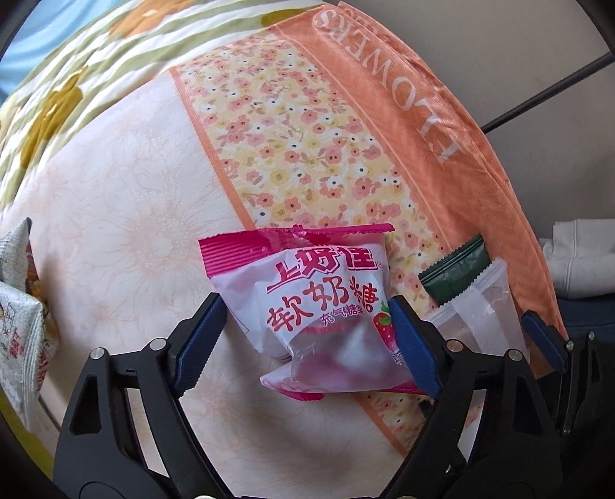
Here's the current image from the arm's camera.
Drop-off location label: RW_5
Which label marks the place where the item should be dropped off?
RW_5
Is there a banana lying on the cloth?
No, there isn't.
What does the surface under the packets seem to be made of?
It looks like printed fabric.
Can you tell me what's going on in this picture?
A gripper with dark fingers is around a pink and white wrapped packet on a floral cloth, with a few other small packets nearby.
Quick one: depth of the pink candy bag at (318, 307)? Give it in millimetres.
93 millimetres
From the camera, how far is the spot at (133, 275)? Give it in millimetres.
108 millimetres
